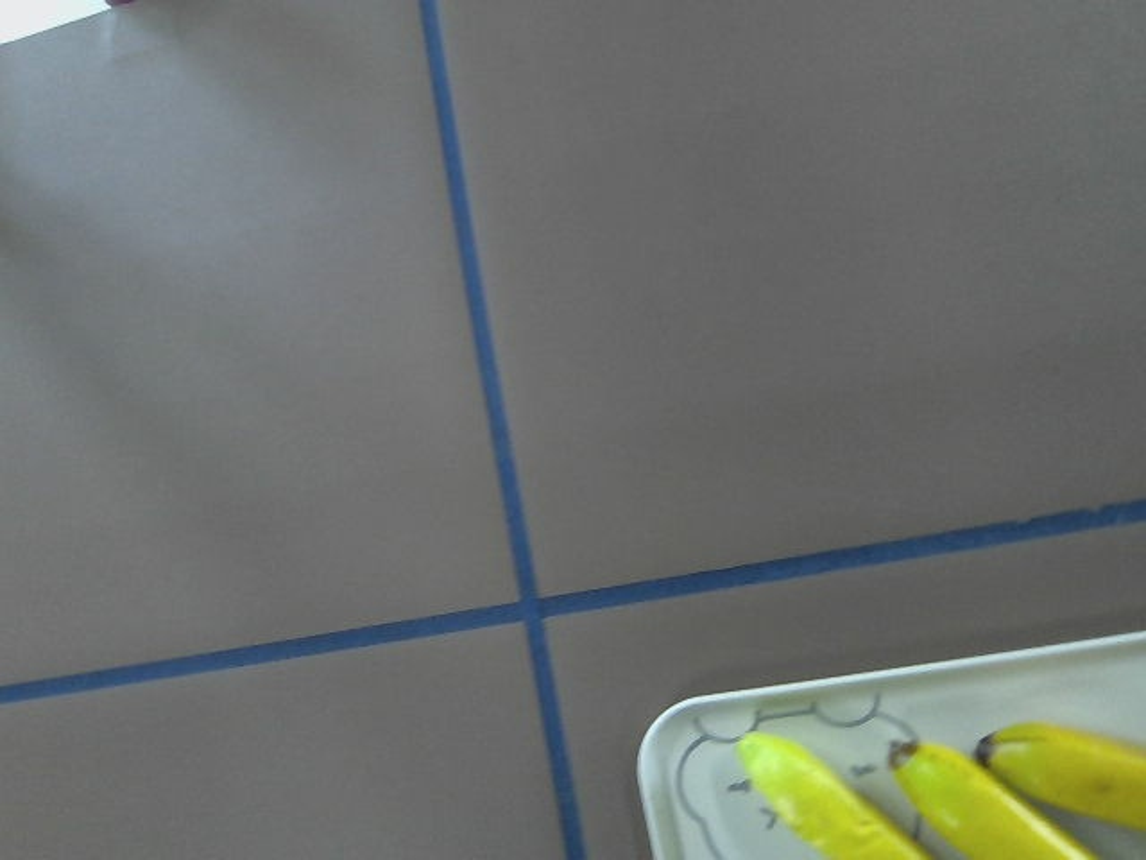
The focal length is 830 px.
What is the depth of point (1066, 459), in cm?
37.6
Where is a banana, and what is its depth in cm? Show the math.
Pixel: (1080, 771)
Opposite edges: (1056, 804), (1077, 730)
Apparent span = sqrt((1077 - 1056)**2 + (804 - 730)**2) = 77 px
Physical span ~ 3.1 cm
Distance = focal length * physical span / apparent span = 830 * 3.1 / 77 = 33.4 cm
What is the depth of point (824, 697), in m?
0.375
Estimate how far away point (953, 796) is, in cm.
34.2
